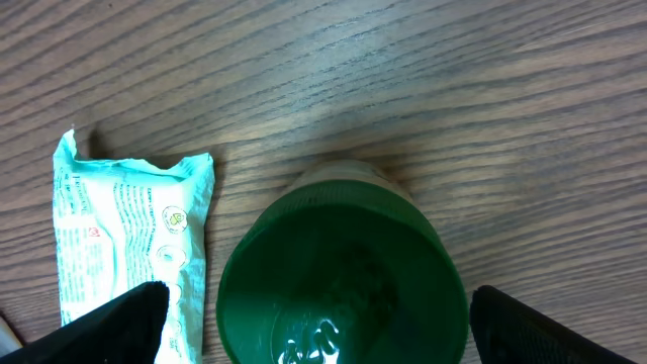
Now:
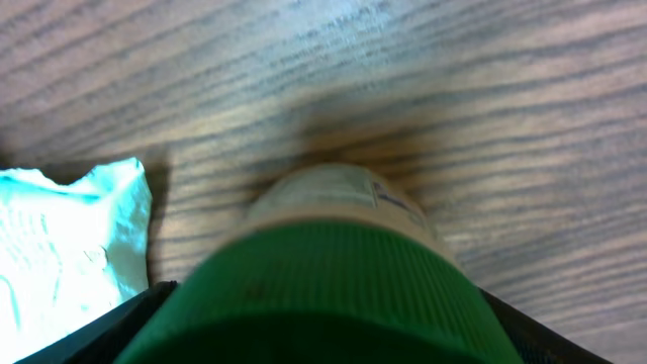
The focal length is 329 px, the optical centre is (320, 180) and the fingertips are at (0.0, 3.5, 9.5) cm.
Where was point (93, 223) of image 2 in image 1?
[180, 196]
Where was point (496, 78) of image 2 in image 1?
[461, 101]
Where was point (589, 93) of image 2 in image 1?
[526, 113]
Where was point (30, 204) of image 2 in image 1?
[139, 181]
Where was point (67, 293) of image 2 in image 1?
[156, 247]
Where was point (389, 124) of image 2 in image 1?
[385, 133]
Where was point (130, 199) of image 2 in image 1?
[203, 181]
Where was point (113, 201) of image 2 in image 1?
[193, 181]
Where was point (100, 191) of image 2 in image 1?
[185, 174]
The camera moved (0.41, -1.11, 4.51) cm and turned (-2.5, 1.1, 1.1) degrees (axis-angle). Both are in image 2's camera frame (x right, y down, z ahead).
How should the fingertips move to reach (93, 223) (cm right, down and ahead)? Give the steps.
Same point in image 1: (180, 196)
Lens distortion: small
Corrected for the turn = (180, 196) rotated by (2.5, -1.1, -1.1) degrees = (173, 184)
Parallax in x = 173 - 93 = 80 px
Pixels from centre = 173 - 320 = -147 px
Depth = (focal length × move right - pixels from centre × move ahead) / parallax = (329 × 0.41 - (-147) × 4.51) / 80 = (134.89 - (-662.97)) / 80 = 797.86 / 80 = 10.0 cm
Right of the camera = (x - centre x) × depth / focal length = (93 - 320) × 10.0 / 329 = -6.9 cm
Down from the camera = (y - centre y) × depth / focal length = (223 - 180) × 10.0 / 329 = 1.3 cm
From the fingertips = (right, down, depth) - fingertips = (-6.9, 1.3, 10.0) - (0.0, 3.5, 9.5) = (-6.9, -2.2, 0.5) cm
Between the fingers? no
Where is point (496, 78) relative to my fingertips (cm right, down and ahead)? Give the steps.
Same point in image 1: (461, 101)
Lens distortion: small
Corrected for the turn = (461, 101) rotated by (2.5, -1.1, -1.1) degrees = (453, 84)
Parallax in x = 453 - 496 = -43 px
Pixels from centre = 453 - 320 = 133 px
Depth = (focal length × move right - pixels from centre × move ahead) / parallax = (329 × 0.41 - 133 × 4.51) / (-43) = (134.89 - 599.83) / (-43) = -464.94 / (-43) = 10.8 cm
Right of the camera = (x - centre x) × depth / focal length = (496 - 320) × 10.8 / 329 = 5.8 cm
Down from the camera = (y - centre y) × depth / focal length = (78 - 180) × 10.8 / 329 = -3.3 cm
From the fingertips = (right, down, depth) - fingertips = (5.8, -3.3, 10.8) - (0.0, 3.5, 9.5) = (5.8, -6.8, 1.3) cm
Between the fingers? no
